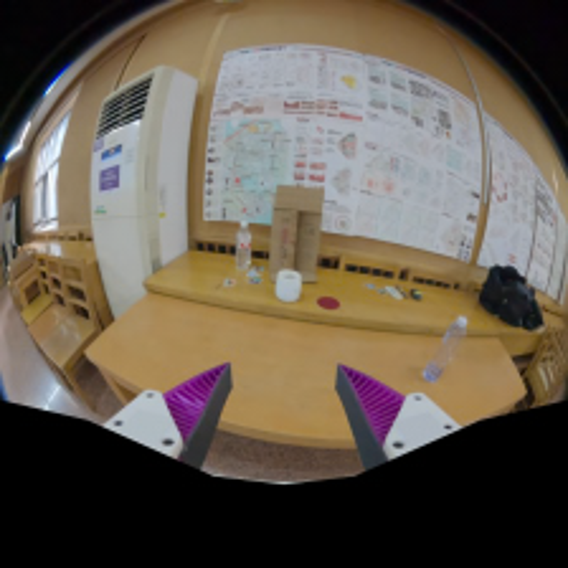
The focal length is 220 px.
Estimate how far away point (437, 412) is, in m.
0.07
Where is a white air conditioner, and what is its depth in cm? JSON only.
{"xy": [140, 150], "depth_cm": 67.4}
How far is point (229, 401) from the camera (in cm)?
47.5
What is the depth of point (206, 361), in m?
0.58
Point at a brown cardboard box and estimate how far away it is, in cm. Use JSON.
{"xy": [297, 219], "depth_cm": 98.6}
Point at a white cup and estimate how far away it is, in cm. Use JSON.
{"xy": [287, 282], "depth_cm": 78.2}
